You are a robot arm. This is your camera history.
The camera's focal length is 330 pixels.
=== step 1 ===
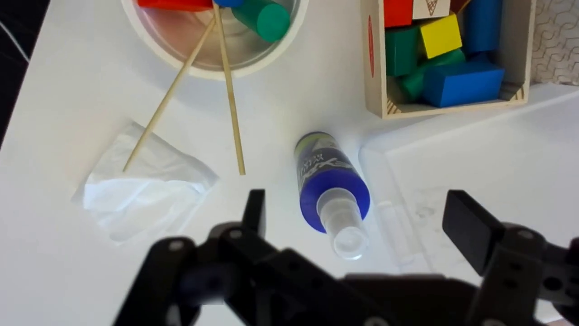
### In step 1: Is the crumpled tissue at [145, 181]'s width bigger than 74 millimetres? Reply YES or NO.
YES

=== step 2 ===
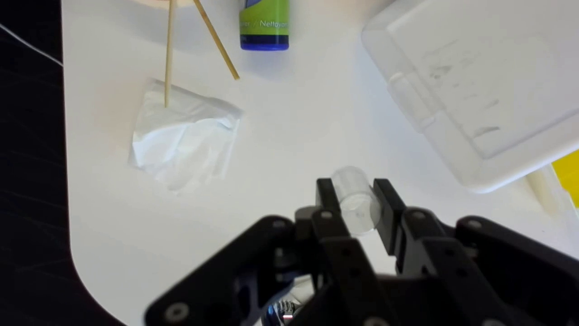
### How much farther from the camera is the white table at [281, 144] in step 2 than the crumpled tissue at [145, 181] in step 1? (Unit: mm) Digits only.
57

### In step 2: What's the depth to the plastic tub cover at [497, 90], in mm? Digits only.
301

